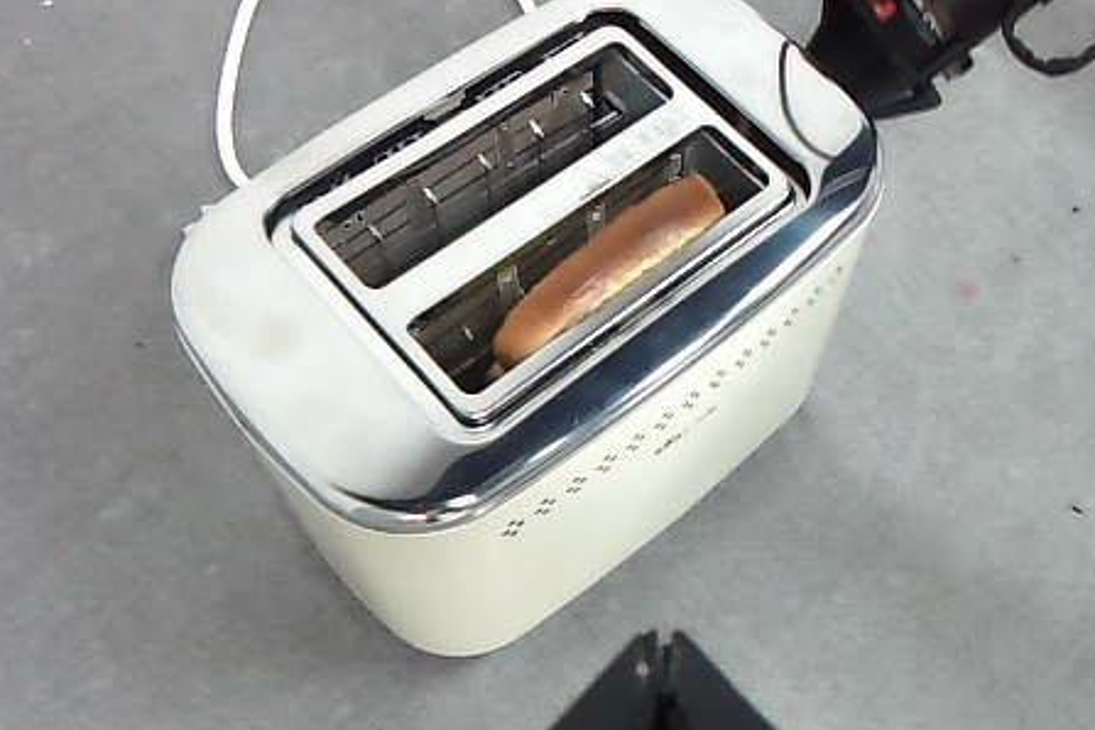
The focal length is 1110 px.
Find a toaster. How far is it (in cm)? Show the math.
Pixel: (571, 471)
Opposite edges: (277, 479), (849, 98)
Apparent size = sqrt((849 - 277)^2 + (479 - 98)^2) = 687 px
True size ≈ 24.6 cm
Depth = focal length * true size / apparent size = 1110 * 24.6 / 687 = 39.7 cm
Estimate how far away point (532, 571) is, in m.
0.437
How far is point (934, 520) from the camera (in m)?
0.546
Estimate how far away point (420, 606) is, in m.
0.427
